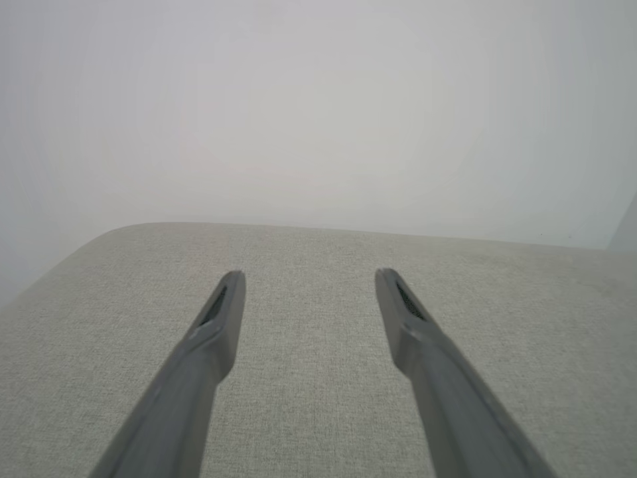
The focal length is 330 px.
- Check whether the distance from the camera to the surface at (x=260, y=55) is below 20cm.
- no
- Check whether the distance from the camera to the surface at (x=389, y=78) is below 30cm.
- no
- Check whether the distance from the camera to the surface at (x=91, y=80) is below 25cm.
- no
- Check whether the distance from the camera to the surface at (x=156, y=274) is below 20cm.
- no
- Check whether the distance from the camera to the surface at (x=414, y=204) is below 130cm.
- yes
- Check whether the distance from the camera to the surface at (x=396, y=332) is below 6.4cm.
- no
